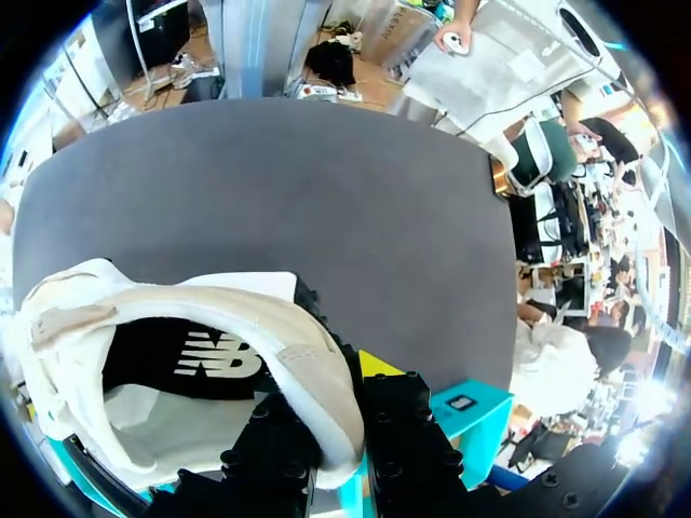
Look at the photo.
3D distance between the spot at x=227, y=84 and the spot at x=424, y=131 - 71.1 centimetres
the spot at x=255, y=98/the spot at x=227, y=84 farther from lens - the spot at x=227, y=84
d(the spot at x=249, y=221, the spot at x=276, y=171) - 10.1 centimetres
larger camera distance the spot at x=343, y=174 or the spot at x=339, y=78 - the spot at x=339, y=78
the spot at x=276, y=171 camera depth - 35.9 centimetres
